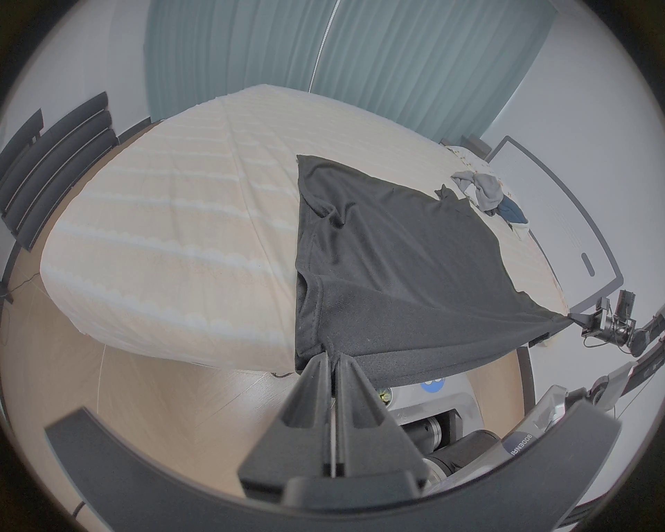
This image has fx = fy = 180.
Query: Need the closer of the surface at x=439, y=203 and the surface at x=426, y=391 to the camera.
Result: The closer one is the surface at x=426, y=391.
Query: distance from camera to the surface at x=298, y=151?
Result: Roughly 36.6 cm from the viewpoint.
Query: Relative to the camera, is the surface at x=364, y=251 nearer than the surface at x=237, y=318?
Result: No.
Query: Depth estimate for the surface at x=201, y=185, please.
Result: Maybe 23.2 cm.
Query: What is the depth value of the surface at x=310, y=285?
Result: I'd say 17.1 cm.
